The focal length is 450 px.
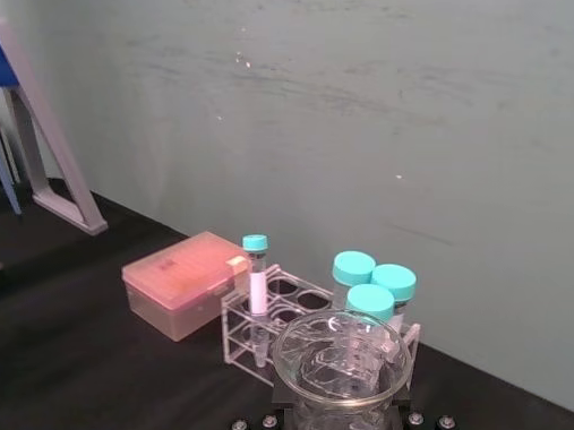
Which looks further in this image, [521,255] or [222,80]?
[222,80]

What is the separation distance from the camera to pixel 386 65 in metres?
0.668

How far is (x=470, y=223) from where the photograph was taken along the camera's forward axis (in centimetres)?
66.9

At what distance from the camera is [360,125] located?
28.74 inches

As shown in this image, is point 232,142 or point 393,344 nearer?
point 393,344

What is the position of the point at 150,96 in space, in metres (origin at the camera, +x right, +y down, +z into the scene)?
(-0.317, -0.275, 1.055)

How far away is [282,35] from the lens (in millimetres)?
767

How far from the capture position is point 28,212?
701 mm

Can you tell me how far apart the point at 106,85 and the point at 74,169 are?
0.618m

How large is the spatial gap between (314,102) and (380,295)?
1.703 feet

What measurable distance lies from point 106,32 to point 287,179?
0.589m

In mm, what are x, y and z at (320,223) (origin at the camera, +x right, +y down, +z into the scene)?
(66, 17, 857)

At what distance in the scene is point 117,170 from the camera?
4.163 feet

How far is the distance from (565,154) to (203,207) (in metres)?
0.764

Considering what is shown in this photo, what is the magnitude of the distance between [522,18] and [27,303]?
673mm

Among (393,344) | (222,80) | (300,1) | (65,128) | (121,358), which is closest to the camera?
(393,344)

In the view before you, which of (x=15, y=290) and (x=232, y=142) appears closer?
(x=15, y=290)

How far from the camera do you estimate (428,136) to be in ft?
2.180

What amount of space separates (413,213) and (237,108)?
0.406 m

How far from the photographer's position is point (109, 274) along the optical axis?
0.558 meters

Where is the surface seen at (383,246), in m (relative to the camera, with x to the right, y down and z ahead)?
(0.171, 0.055, 0.786)

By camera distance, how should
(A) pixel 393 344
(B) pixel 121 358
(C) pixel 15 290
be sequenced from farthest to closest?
(C) pixel 15 290 > (B) pixel 121 358 > (A) pixel 393 344

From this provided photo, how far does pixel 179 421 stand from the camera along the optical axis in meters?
0.369
